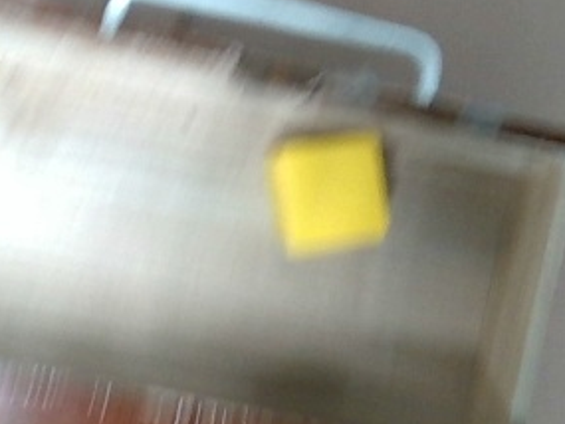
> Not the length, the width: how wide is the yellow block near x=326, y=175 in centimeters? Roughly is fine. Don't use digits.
six centimetres
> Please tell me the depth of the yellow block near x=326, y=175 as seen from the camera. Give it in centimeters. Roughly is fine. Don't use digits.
thirty-nine centimetres
